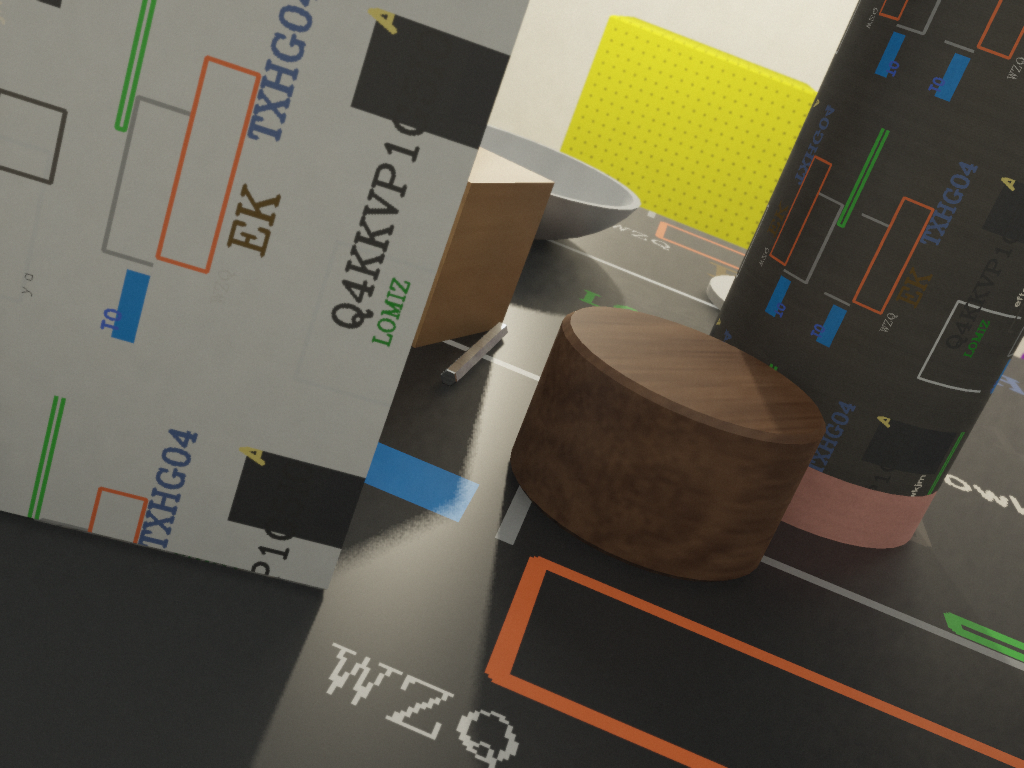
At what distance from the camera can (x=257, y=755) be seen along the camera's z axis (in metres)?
0.139

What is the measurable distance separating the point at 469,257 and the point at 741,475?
4.11 inches

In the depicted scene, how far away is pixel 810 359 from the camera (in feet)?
0.835

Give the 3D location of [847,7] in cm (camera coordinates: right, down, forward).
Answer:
(88.0, -98.8, 294.9)

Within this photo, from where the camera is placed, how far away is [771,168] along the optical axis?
237.7 centimetres

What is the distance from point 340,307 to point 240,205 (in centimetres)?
1.9

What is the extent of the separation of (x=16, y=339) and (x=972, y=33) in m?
0.189

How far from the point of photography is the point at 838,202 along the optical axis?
248mm

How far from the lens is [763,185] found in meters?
2.390

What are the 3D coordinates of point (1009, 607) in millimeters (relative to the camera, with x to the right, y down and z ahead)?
(117, 53, 265)

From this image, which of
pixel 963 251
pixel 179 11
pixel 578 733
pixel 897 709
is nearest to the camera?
pixel 179 11

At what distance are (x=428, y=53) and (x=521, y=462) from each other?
106mm

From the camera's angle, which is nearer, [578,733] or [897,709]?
[578,733]

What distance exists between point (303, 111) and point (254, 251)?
20mm

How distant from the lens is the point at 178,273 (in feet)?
0.499

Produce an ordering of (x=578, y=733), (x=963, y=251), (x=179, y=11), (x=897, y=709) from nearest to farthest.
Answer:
1. (x=179, y=11)
2. (x=578, y=733)
3. (x=897, y=709)
4. (x=963, y=251)

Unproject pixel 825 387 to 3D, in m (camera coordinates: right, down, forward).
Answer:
(0.071, 0.001, 0.254)

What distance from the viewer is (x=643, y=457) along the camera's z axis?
210mm

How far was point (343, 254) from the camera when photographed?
0.153m

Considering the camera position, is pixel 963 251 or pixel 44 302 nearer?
pixel 44 302

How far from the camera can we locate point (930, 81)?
0.766 feet

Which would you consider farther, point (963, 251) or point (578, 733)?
point (963, 251)

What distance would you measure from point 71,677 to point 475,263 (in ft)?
0.560
